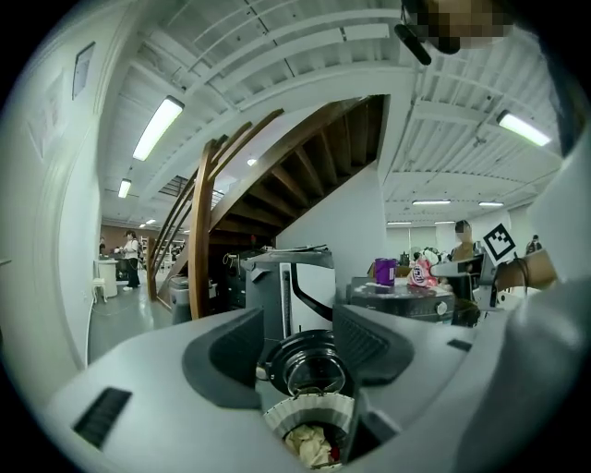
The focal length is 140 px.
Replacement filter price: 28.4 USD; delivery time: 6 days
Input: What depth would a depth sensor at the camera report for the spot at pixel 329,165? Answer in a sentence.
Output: It's about 1.53 metres away.
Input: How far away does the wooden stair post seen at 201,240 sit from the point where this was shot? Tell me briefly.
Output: 1.22 metres.
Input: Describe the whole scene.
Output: A wide fisheye view shows a bright indoor space with a white ceiling, long lights and a brown wooden staircase. Grey and black gripper parts fill the foreground, with a round container holding crumpled pale material between them. People and cluttered tables can be seen in the background.
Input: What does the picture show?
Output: A fisheye view from a gripper in a large indoor workspace, with a wooden staircase behind it.
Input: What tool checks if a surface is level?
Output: A spirit level
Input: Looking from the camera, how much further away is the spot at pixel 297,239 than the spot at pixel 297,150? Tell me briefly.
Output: Looks like 1.18 metres.
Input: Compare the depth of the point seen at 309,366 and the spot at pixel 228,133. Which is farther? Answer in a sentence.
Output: That would be the spot at pixel 228,133.
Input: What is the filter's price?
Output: The replacement filter costs 28.4 USD.
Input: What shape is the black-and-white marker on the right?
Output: Square, tilted like a diamond
